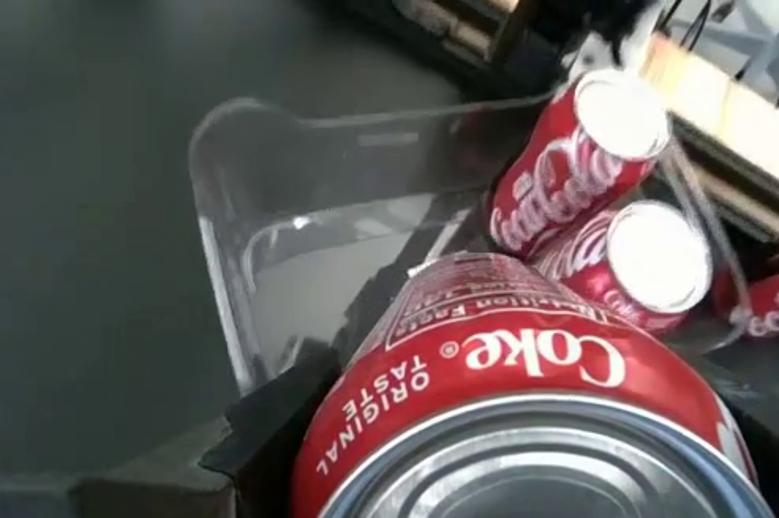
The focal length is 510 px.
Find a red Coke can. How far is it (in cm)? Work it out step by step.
Position in the image: (522, 441)
Edges: (318, 411), (727, 411)
Size in the image = 727 - 318 = 409 px
Real size: about 5.6 cm
Depth = focal length * real size / size in the image = 510 * 5.6 / 409 = 7.0 cm
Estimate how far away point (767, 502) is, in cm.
6.7
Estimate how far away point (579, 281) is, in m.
0.246
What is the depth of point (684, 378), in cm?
6.9
